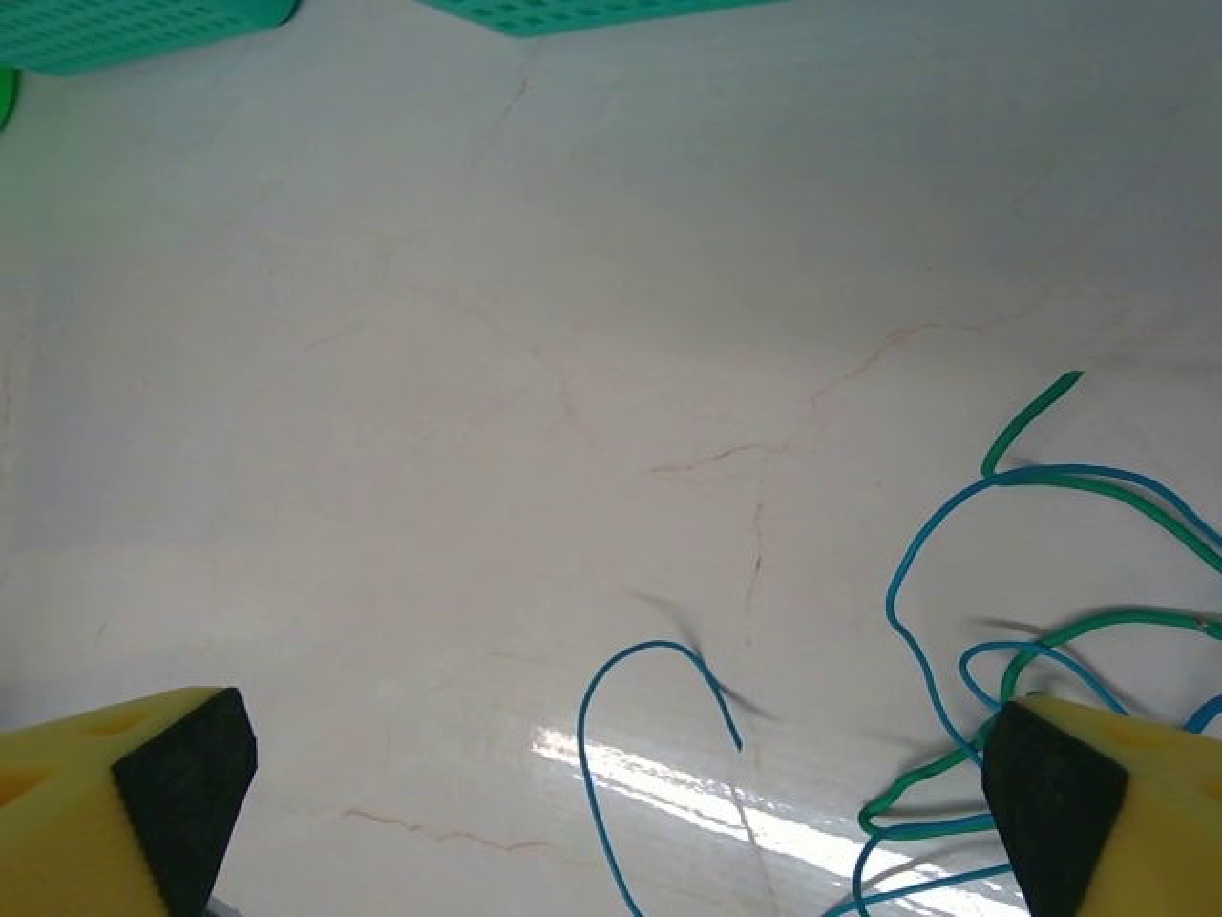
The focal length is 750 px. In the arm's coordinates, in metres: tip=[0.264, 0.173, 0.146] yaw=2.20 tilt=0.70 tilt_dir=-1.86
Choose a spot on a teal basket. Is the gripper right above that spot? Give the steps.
Teal basket: pixel (48, 37)
Where the gripper would land: (832, 608)
Offset right in the picture ≈ -0.335 m
Offset up in the picture ≈ 0.241 m
Picture right, in the arm's axes = (cos(yaw), sin(yaw)) = (cos(2.20), sin(2.20)) = (-0.589, 0.808)
Picture up, in the arm's axes = (-sin(yaw), cos(yaw)) = (-0.808, -0.589)
Move = offset right × picture right + offset up × picture up = -0.335 × (-0.589, 0.808) + 0.241 × (-0.808, -0.589) = (0.003, -0.413) m
Target = tip + move = (0.264, 0.173) + (0.003, -0.413) = (0.267, -0.240) m
Length of the move = √(0.003² + (-0.413)²) = 0.413 m
Lined up (within 0.02 m)? 0.413 ≥ 0.02, so no
